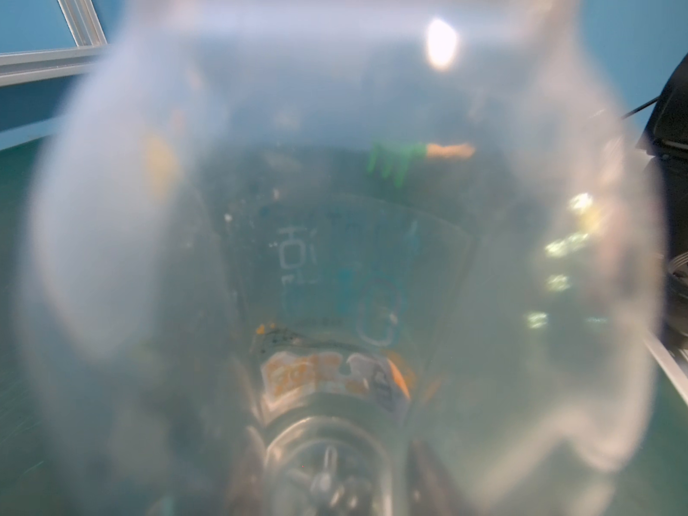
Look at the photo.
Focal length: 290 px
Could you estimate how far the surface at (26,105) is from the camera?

41.3 cm

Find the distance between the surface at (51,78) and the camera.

43.1 cm

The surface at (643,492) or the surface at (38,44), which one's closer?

the surface at (643,492)

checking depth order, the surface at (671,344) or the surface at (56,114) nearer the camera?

the surface at (671,344)

